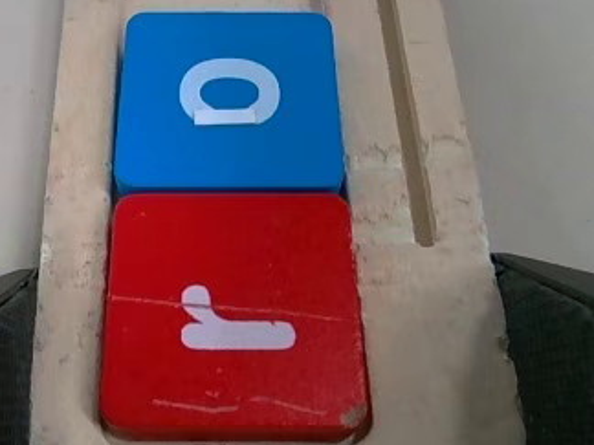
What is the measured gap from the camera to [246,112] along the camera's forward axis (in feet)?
0.343

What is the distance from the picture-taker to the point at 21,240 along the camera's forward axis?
11.3cm

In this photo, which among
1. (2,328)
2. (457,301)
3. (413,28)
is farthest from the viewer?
(413,28)

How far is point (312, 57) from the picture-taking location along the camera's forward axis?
0.362 ft

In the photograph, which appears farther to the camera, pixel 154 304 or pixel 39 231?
pixel 39 231

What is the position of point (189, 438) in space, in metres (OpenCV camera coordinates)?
(-0.013, 0.026, 0.085)

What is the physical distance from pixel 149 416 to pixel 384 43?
7.2 cm

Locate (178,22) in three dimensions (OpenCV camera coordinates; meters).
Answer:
(-0.018, -0.031, 0.112)

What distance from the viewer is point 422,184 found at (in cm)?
10.8

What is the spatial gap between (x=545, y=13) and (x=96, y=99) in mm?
87

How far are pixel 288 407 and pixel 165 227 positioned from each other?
0.093 feet

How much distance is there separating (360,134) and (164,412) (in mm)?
52

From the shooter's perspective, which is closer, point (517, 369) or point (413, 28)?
point (517, 369)

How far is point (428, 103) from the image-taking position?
0.115 metres

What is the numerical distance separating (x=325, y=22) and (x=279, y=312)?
49 mm

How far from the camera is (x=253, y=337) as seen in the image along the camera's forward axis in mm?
89

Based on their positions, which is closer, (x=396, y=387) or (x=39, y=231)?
(x=396, y=387)

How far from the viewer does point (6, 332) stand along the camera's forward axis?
0.261ft

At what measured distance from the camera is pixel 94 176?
0.101 meters

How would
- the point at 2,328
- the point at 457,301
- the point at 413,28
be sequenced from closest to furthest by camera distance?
the point at 2,328, the point at 457,301, the point at 413,28

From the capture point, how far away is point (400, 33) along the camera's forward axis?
121 millimetres

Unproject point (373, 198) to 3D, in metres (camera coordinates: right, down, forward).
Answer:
(0.011, -0.003, 0.106)
